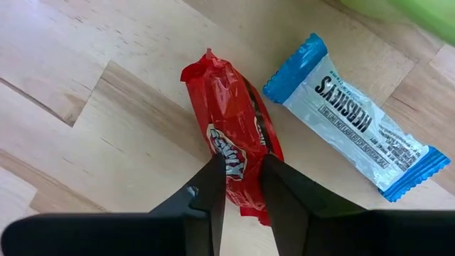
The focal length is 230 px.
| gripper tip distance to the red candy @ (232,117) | 25 mm. |
